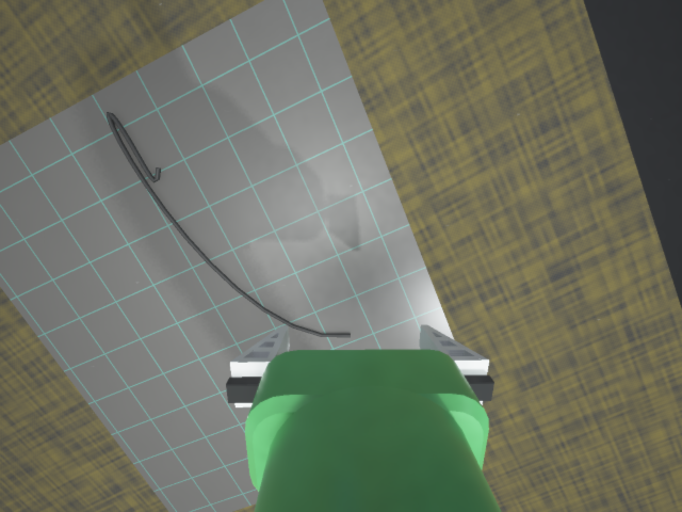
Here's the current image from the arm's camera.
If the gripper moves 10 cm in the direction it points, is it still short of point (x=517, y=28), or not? Nope.
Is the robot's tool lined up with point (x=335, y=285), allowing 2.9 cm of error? Yep.
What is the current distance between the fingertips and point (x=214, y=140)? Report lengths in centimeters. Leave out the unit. 18.1
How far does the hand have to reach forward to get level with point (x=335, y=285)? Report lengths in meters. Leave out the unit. 0.080
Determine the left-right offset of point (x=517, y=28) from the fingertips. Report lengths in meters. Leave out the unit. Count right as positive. +0.116
